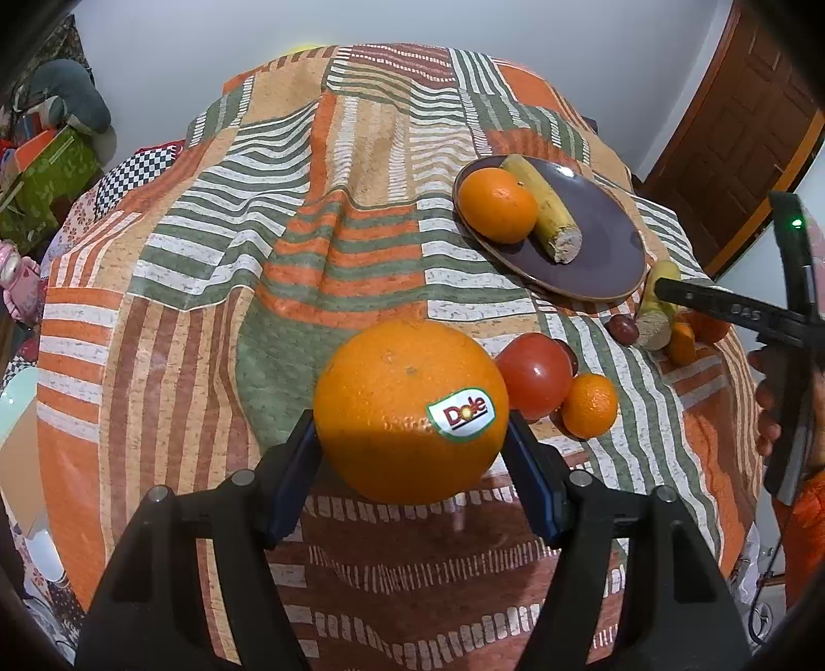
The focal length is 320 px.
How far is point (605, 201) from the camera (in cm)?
27.5
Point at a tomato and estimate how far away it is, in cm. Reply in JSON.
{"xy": [534, 374], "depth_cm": 14.4}
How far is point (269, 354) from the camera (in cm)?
14.6
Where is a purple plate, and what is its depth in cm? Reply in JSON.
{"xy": [609, 243], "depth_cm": 25.4}
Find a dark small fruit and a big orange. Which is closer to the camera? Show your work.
Dark small fruit: at (622, 329), depth ≈ 19.6 cm
Big orange: at (411, 411), depth ≈ 8.5 cm
Comparison: 8.5 < 19.6
Closer: big orange
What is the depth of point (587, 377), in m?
0.155
